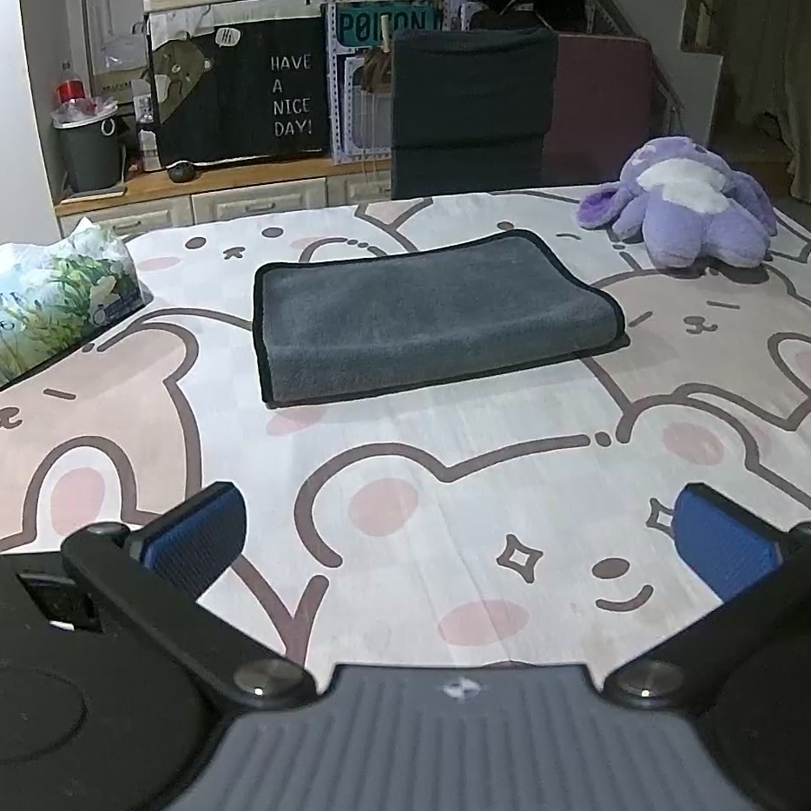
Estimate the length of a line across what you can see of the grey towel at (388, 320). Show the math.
Physical size ≈ 30.6 cm
Edges: (253, 340), (603, 291)
Size in pixels = sqrt((603 - 253)^2 + (340 - 291)^2) = 353 px
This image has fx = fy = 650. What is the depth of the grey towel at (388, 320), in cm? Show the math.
Distance from the camera = focal length * physical size / size in pixels = 650 * 30.6 / 353 = 56.3 cm
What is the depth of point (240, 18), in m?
1.904
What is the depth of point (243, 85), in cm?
203.7
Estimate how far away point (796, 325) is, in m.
0.597
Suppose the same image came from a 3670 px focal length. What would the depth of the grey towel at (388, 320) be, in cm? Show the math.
Distance from the camera = focal length * physical size / size in pixels = 3670 * 30.6 / 353 = 318.1 cm
